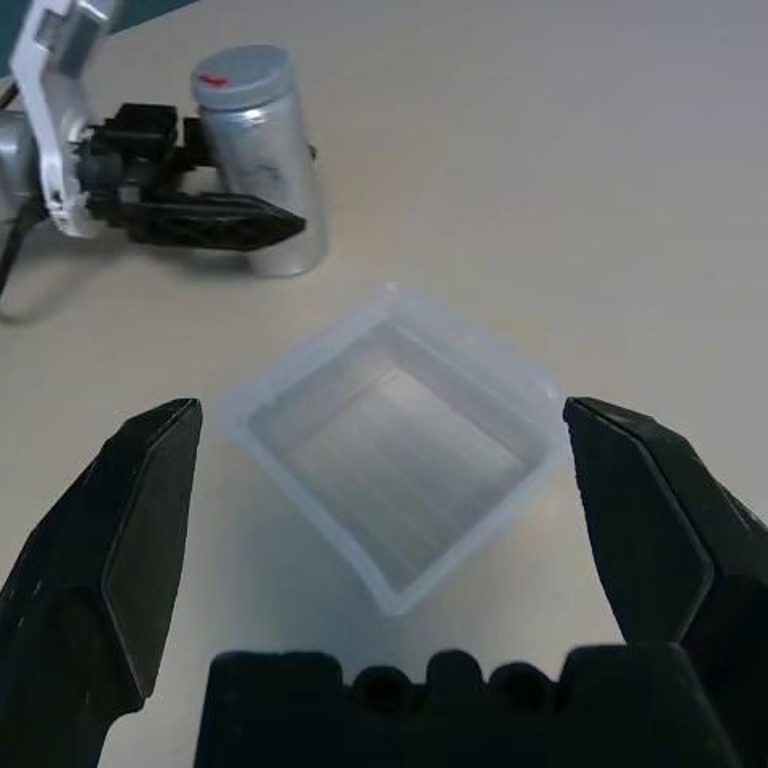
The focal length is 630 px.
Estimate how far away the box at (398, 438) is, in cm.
30.2
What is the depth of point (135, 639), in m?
0.083
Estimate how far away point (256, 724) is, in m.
0.057
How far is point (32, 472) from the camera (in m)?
0.317
